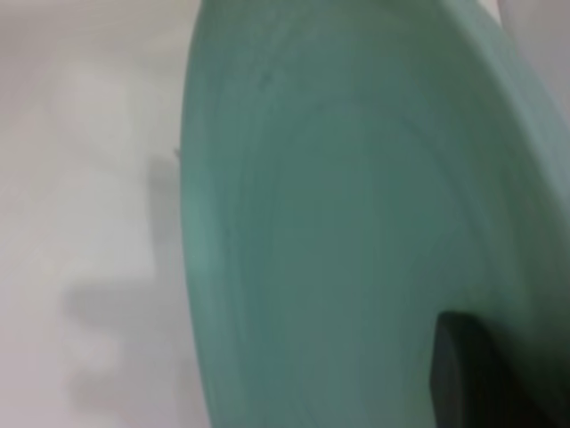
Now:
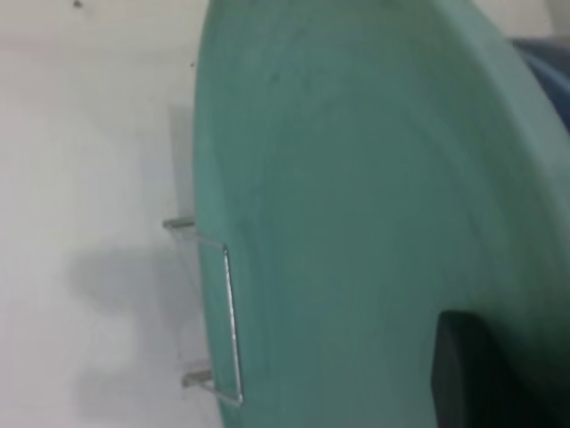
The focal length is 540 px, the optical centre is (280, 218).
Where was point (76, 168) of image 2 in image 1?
[149, 284]
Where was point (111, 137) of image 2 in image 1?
[178, 263]
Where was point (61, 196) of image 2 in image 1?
[136, 304]
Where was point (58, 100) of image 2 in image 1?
[145, 233]
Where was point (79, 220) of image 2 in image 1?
[146, 323]
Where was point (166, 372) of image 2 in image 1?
out of view
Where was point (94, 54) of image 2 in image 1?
[175, 202]
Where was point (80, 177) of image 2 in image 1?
[151, 291]
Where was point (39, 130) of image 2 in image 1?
[128, 254]
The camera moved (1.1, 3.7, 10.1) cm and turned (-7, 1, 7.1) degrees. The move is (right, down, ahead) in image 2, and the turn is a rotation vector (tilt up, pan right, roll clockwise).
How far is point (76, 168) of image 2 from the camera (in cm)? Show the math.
Match in image 1: (149, 284)
Lens distortion: small
Corrected for the turn = (149, 284) rotated by (7, -1, -7.1) degrees = (145, 234)
Shift in x = 145 − 76 = 69 px
Pixels from centre = 145 − 280 = -135 px
Depth = (focal length × move right − pixels from centre × move ahead) ÷ shift = (540 × 1.1 − (-135) × 10.1) ÷ 69 = (594 − (-1363.5)) ÷ 69 = 1957.5 ÷ 69 = 28.4 cm
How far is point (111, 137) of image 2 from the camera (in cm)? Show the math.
Match in image 1: (178, 263)
Lens distortion: small
Corrected for the turn = (178, 263) rotated by (7, -1, -7.1) degrees = (171, 210)
Shift in y = 210 − 137 = 73 px
Pixels from centre = 210 − 218 = -8 px
Depth = (focal length × move down − pixels from centre × move ahead) ÷ shift = (540 × 3.7 − (-8) × 10.1) ÷ 73 = (1998 − (-80.8)) ÷ 73 = 2078.8 ÷ 73 = 28.5 cm
